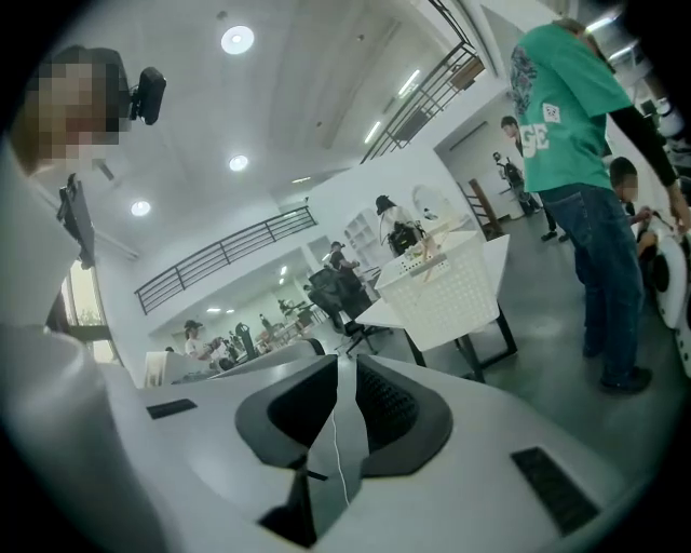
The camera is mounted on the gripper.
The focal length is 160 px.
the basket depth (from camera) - 1.0 feet
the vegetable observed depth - Not in the image
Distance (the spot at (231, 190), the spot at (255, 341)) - 16.2 feet
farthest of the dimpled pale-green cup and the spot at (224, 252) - Dimpled pale-green cup not found
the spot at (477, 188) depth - 8.5 feet
